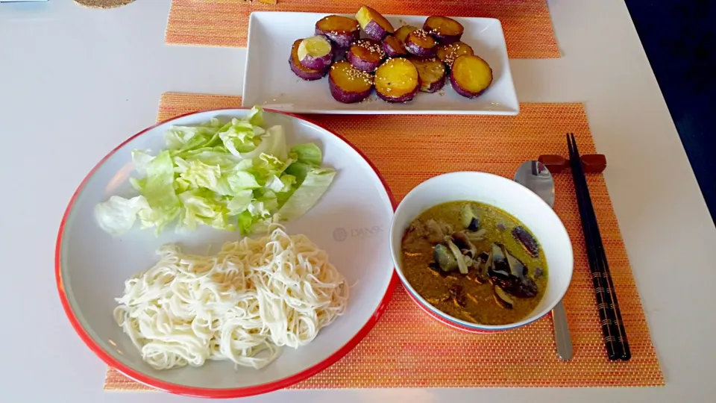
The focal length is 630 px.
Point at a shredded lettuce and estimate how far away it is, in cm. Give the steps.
Pixel: (220, 178)
Opposite edges: (97, 205), (332, 169)
Apparent span = sqrt((332 - 97)^2 + (205 - 169)^2) = 238 px
Actual span: about 21.9 cm
Depth = focal length * actual span / apparent span = 630 * 21.9 / 238 = 58.0 cm
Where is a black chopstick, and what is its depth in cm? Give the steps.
Pixel: (598, 262)
Opposite edges: (569, 134), (620, 358)
Apparent span = sqrt((620 - 569)^2 + (358 - 134)^2) = 230 px
Actual span: about 20.2 cm
Depth = focal length * actual span / apparent span = 630 * 20.2 / 230 = 55.3 cm
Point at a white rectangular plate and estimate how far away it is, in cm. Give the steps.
Pixel: (317, 94)
Opposite edges: (247, 65), (512, 78)
Apparent span = sqrt((512 - 247)^2 + (78 - 65)^2) = 265 px
Actual span: about 28.7 cm
Depth = focal length * actual span / apparent span = 630 * 28.7 / 265 = 68.2 cm
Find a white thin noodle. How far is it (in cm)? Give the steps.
Pixel: (233, 302)
Opposite edges: (118, 322), (344, 282)
Apparent span = sqrt((344 - 118)^2 + (322 - 282)^2) = 230 px
Actual span: about 18.4 cm
Depth = focal length * actual span / apparent span = 630 * 18.4 / 230 = 50.4 cm
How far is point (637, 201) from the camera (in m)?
0.62
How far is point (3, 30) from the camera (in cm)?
72.5
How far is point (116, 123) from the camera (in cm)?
65.5
